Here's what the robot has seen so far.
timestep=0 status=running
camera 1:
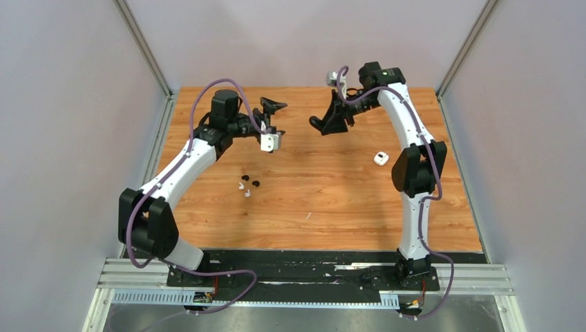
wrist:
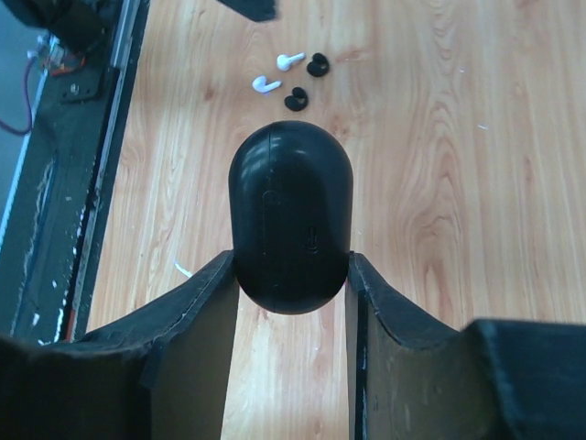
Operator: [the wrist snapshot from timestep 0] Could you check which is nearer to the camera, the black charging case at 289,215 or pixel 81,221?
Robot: The black charging case at 289,215
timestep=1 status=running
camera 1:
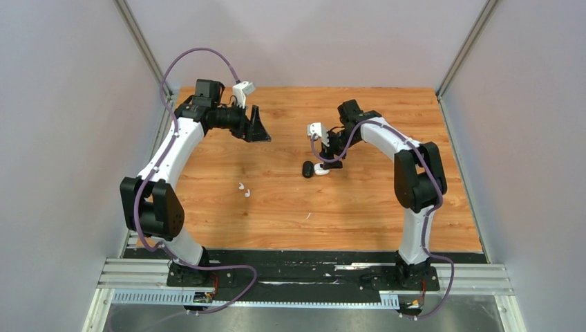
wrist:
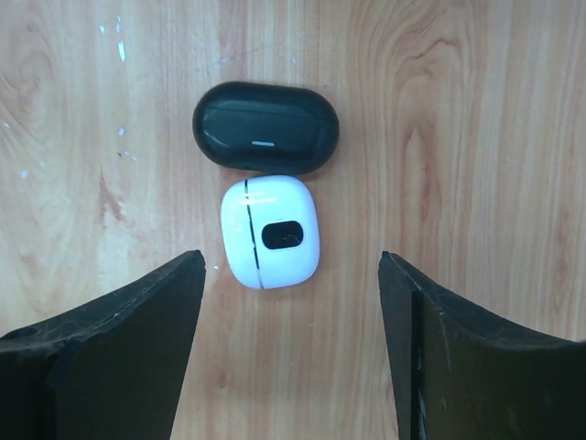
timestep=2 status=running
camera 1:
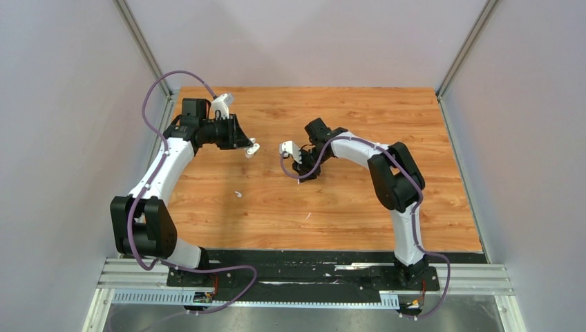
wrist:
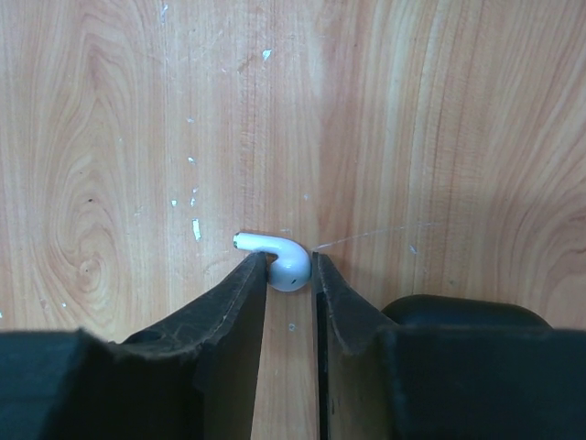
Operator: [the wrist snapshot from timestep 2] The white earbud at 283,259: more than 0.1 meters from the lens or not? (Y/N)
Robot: Y
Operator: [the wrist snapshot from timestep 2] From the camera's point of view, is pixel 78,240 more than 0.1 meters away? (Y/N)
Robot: Y
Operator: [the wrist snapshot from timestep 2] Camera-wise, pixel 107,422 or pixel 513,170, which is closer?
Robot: Pixel 107,422
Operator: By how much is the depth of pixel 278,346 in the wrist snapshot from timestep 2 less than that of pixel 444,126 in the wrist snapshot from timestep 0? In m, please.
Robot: 0.210 meters
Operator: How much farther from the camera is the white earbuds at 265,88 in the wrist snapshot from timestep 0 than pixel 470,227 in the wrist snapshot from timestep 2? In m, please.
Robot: 0.299 meters
